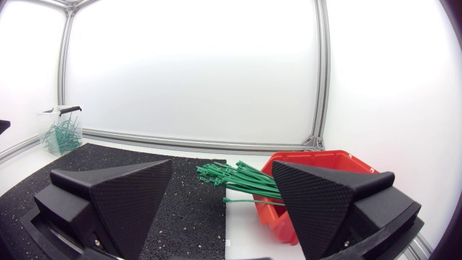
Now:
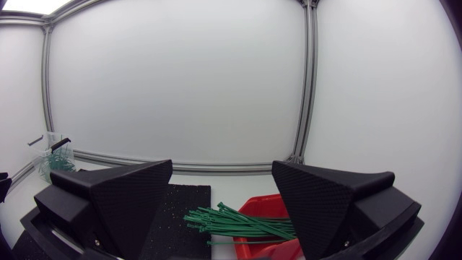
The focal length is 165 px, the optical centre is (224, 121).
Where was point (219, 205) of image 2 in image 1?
[237, 164]
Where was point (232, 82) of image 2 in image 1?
[250, 58]
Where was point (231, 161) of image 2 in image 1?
[247, 140]
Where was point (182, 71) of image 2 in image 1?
[202, 46]
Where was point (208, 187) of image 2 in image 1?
[224, 161]
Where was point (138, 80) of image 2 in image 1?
[157, 54]
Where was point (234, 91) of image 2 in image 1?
[252, 66]
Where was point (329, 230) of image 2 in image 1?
on the gripper
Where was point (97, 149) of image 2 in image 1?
[107, 127]
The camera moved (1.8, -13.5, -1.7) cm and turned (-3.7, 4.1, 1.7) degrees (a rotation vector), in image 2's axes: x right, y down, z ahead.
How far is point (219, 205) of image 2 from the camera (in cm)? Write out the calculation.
Same point in image 1: (237, 164)
Lens distortion: too large to triangulate
Depth ≈ 35.7 cm
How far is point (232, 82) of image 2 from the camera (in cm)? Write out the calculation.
Same point in image 1: (250, 58)
Lens distortion: too large to triangulate
Depth ≈ 58.2 cm
